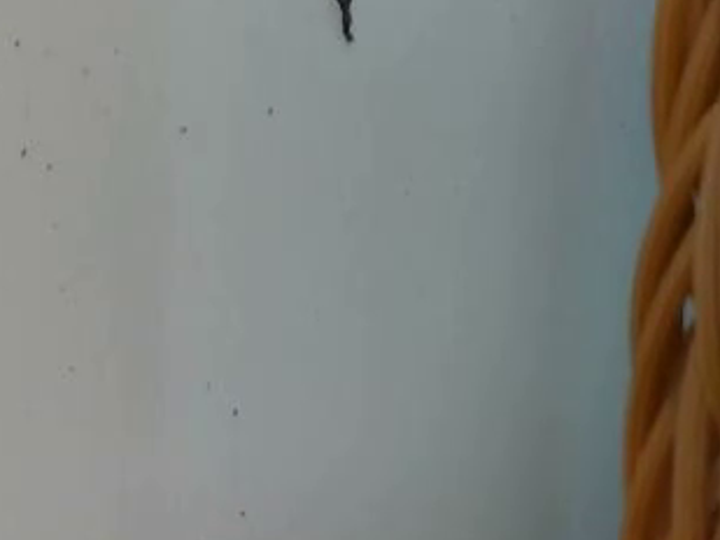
distance camera the surface at [106, 252]
Answer in inches. Roughly is fine. Answer: about 8 in
distance camera the surface at [292, 73]
Answer in inches. Roughly is fine. Answer: about 9 in
distance camera the surface at [392, 224]
Answer in inches. Roughly is fine. Answer: about 10 in
